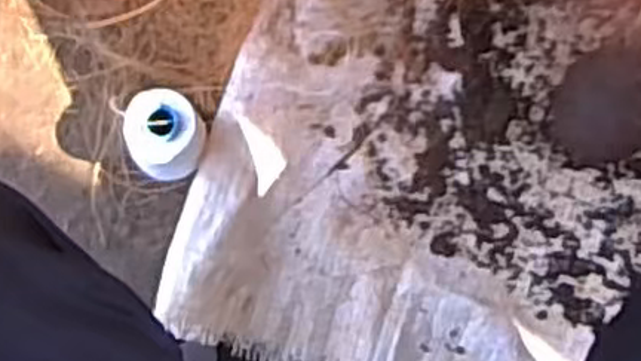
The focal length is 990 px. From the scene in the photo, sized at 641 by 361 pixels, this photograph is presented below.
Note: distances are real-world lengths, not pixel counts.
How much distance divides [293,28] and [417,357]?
0.880 feet

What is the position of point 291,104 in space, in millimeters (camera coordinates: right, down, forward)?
(-22, -57, 749)

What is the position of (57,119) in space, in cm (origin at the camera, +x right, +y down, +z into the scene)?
(-20.4, -4.7, 76.2)

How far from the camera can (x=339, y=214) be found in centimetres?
76.4

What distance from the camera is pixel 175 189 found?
769 mm

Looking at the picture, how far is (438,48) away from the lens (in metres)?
0.763

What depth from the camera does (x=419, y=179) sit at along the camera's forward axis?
0.772 metres

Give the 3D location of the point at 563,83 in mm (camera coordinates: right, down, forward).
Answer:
(189, -75, 780)

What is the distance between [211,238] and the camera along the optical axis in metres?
0.709

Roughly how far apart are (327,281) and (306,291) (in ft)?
0.059

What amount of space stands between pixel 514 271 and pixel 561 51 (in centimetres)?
17.5

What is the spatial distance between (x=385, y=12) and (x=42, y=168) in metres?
0.292

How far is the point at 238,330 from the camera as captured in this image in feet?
2.433

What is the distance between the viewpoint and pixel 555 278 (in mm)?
772

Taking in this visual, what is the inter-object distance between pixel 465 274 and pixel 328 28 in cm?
21.5

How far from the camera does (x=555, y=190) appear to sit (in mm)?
779

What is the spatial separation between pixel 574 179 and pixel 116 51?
0.369 m

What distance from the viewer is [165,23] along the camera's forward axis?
76.8cm
